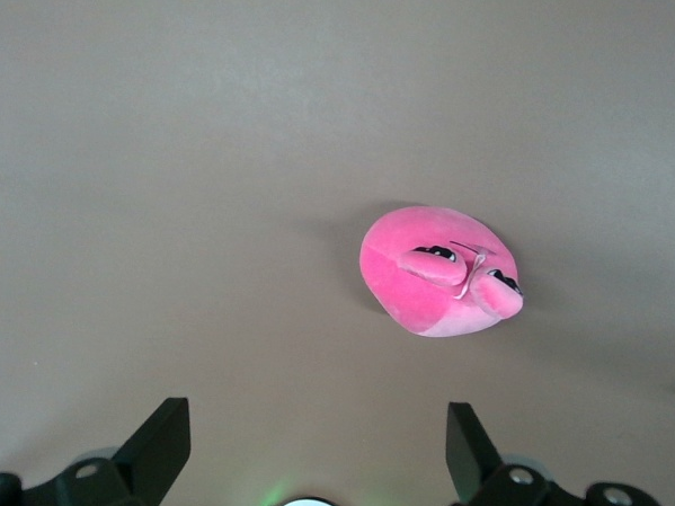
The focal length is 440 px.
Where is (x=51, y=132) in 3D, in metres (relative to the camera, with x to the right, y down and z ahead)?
(-0.412, -0.174, 0.636)

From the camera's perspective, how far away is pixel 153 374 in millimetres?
693

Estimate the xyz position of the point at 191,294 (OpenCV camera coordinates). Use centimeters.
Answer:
(-21.8, 6.2, 65.3)

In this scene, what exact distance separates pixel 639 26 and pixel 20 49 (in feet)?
2.594

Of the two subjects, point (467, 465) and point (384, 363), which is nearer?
point (467, 465)

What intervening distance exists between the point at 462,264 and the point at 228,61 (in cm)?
40.3

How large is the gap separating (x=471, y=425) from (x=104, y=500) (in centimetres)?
9.8

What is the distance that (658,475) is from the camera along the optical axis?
589mm

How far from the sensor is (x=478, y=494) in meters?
0.100

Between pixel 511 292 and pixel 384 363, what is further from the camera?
pixel 384 363

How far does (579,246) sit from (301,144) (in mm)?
381

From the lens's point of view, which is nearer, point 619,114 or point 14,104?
point 619,114

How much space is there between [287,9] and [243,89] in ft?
0.366

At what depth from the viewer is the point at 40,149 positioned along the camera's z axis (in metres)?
0.645

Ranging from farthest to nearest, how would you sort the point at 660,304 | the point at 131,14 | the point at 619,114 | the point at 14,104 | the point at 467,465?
the point at 14,104
the point at 131,14
the point at 660,304
the point at 619,114
the point at 467,465

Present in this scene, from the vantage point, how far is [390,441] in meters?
0.647

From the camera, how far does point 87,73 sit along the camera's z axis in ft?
1.999

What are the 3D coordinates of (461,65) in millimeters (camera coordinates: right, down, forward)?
(150, -226, 528)

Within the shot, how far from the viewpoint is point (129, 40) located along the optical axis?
1.935ft

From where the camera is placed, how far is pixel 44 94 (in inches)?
24.64

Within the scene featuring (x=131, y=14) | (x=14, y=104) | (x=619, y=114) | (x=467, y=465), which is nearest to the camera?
(x=467, y=465)

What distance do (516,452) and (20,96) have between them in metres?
0.876

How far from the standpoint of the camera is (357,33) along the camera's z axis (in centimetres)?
54.1
